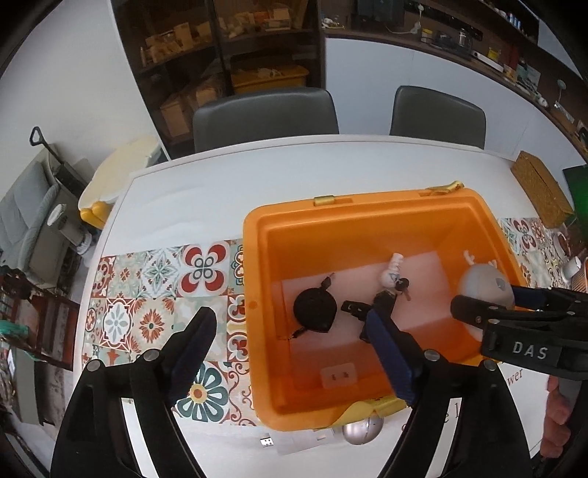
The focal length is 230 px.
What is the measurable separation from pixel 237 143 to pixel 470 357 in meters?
0.626

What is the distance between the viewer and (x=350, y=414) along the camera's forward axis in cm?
11.5

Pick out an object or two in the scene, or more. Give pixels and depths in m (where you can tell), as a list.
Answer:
- woven box [540,191]
- patterned tile mat [154,294]: 0.335 m
- round black cable reel [314,309]
- key [393,274]: 0.281 m
- orange bin [368,206]: 0.215 m
- silver ball [362,430]: 0.194 m

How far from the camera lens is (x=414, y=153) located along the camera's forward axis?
48.3cm

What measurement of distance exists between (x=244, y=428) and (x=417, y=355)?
27.1 cm

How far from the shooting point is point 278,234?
0.746 ft

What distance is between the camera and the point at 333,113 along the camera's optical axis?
1.632 feet

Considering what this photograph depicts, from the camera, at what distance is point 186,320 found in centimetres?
31.0

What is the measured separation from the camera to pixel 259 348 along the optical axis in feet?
0.495

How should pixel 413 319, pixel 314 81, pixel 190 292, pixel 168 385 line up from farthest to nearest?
pixel 314 81
pixel 190 292
pixel 413 319
pixel 168 385

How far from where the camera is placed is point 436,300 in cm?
28.2

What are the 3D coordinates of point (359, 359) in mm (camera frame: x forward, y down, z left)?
(258, 140, -88)

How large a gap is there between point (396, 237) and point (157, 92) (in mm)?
1247

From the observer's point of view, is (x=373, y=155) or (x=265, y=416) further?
(x=373, y=155)

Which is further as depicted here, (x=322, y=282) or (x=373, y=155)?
(x=373, y=155)

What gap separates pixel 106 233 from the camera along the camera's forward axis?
42.2 centimetres

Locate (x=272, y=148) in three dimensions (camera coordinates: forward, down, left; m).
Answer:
(0.512, -0.249, 0.047)

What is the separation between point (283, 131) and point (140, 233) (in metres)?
0.424
